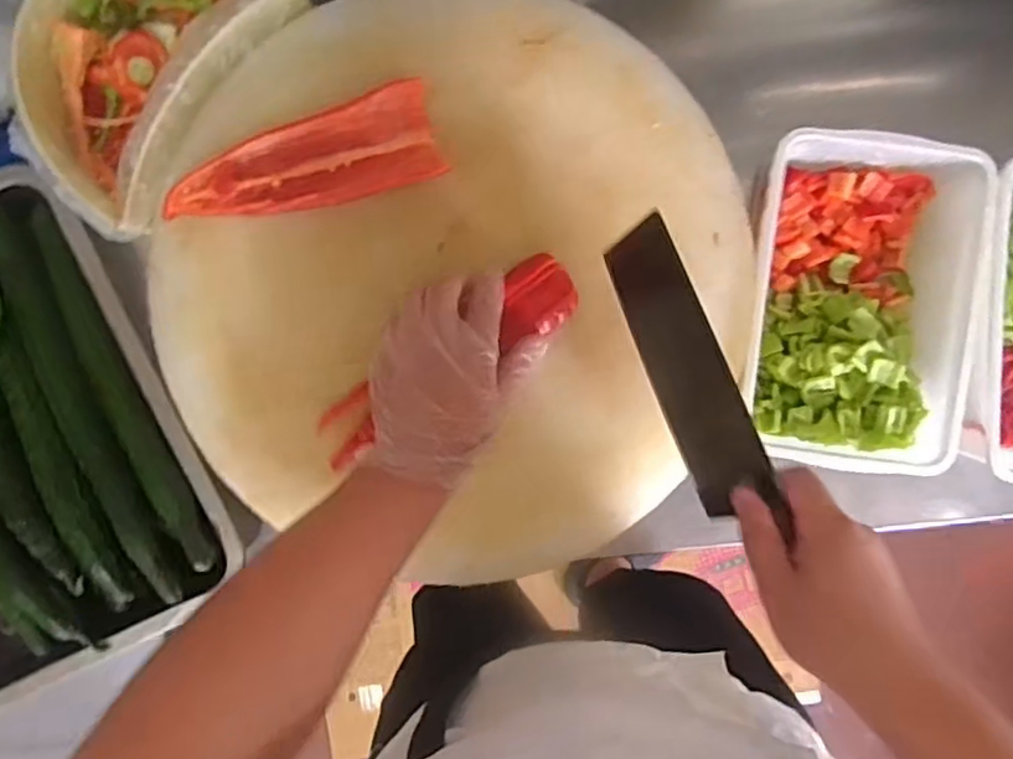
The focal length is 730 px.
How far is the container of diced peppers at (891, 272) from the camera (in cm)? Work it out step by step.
Edges: (876, 132), (876, 474)
True span ≈ 28.0 cm
Apparent span = 474 - 132 = 342 px
Depth = focal length × true span / apparent span = 730 × 28.0 / 342 = 59.8 cm
